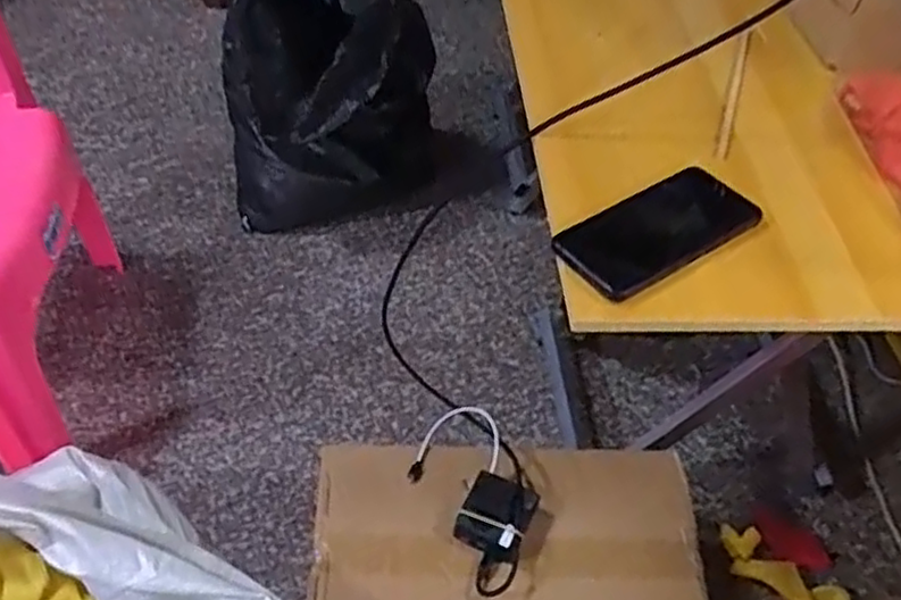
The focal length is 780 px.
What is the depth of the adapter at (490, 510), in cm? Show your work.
Opposite edges: (514, 479), (478, 551)
Physical size parallel to the image plane ≈ 8.7 cm
Size in the image = √((514 − 478)² + (551 − 479)²) = 80 px
Distance = focal length × physical size / size in the image = 780 × 8.7 / 80 = 84.8 cm
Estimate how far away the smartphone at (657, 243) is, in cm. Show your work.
Opposite edges: (576, 274), (733, 189)
Physical size parallel to the image plane ≈ 13.7 cm
Size in the image = √((733 − 576)² + (274 − 189)²) = 179 px
Distance = focal length × physical size / size in the image = 780 × 13.7 / 179 = 59.7 cm
